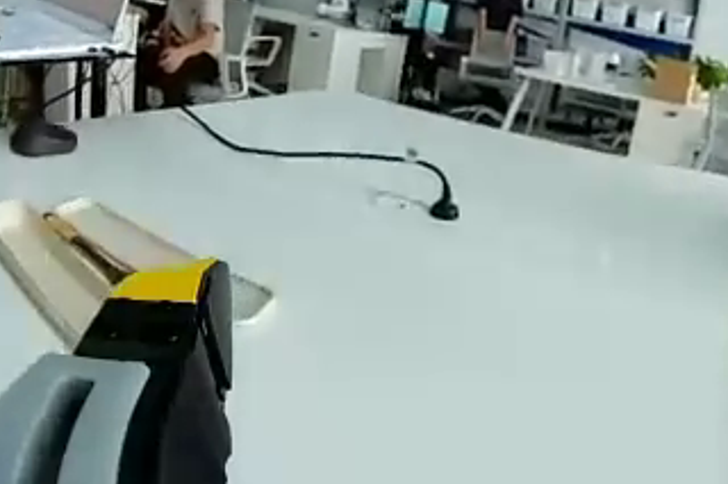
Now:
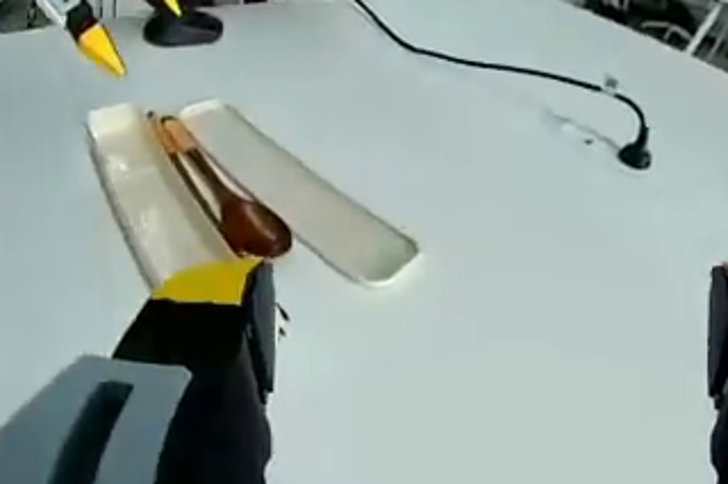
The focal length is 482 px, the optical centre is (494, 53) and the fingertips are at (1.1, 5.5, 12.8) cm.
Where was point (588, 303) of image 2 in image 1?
[428, 322]
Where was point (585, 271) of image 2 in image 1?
[420, 300]
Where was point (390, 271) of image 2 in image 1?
[251, 313]
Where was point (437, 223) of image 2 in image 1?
[288, 278]
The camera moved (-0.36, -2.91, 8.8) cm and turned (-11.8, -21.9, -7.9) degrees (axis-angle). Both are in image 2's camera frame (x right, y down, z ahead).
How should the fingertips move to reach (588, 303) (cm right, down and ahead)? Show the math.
Same point in image 1: (428, 322)
Lens distortion: large, but it mostly cancels out here
Without the rotation = (428, 322) rotated by (11.8, 21.9, 7.9) degrees = (585, 207)
Parallax in y = 207 − 303 = -96 px
Pixels from centre = 207 − 53 = 154 px
Depth = (focal length × move down − pixels from centre × move ahead) / parallax = (482 × (-2.91) − 154 × 8.8) / (-96) = (-1402.62 − 1355.2) / (-96) = -2757.82 / (-96) = 28.7 cm
Right of the camera ≈ 6.3 cm
Down from the camera ≈ 16.7 cm
From the fingertips = (right, down, depth) − fingertips = (6.3, 16.7, 28.7) − (1.1, 5.5, 12.8) = (5.2, 11.2, 15.9) cm
Would closing now pinch that exact spot? no
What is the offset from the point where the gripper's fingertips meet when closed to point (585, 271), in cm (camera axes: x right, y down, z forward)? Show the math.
Same point in image 1: (420, 300)
Lens distortion: too large to triangulate
Depth by eye ≈ 31.4 cm
Right of the camera ≈ 6.5 cm
Down from the camera ≈ 15.6 cm
From the fingertips = (right, down, depth) − fingertips = (6.5, 15.6, 31.4) − (1.1, 5.5, 12.8) = (5.4, 10.1, 18.6) cm
Would closing now pinch that exact spot? no
